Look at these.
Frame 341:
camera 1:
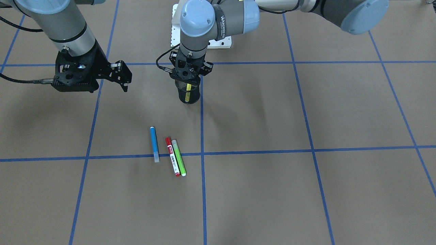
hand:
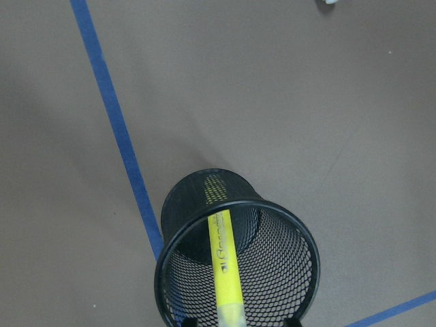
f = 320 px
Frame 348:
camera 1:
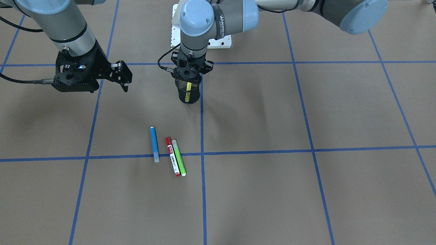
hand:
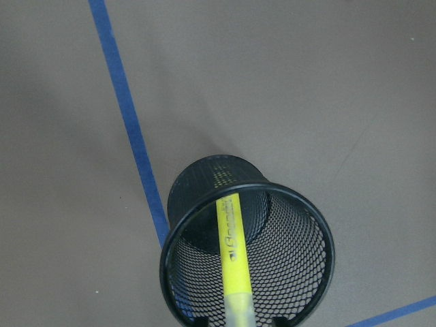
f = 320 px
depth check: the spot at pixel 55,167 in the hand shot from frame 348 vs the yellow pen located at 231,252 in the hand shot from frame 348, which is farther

The spot at pixel 55,167 in the hand shot from frame 348 lies farther out.

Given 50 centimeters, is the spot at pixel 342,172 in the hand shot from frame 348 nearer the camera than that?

yes

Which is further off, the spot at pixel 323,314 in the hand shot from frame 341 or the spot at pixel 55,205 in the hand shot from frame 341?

That's the spot at pixel 323,314 in the hand shot from frame 341.

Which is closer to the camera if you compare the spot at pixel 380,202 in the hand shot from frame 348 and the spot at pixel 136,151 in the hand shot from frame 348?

The closer one is the spot at pixel 136,151 in the hand shot from frame 348.

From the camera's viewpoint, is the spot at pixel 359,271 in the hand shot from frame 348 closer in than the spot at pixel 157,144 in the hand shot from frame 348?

no

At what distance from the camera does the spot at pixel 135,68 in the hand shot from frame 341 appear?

Roughly 22.8 centimeters.

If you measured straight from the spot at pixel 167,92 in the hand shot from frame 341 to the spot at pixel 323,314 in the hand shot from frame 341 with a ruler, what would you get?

24.5 centimeters

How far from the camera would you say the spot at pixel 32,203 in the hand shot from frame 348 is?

Somewhere near 22.9 centimeters.

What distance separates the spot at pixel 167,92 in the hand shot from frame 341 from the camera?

About 23.5 centimeters.

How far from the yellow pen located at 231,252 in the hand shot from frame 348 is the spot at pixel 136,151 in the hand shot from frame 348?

Best guess: 10.6 centimeters.

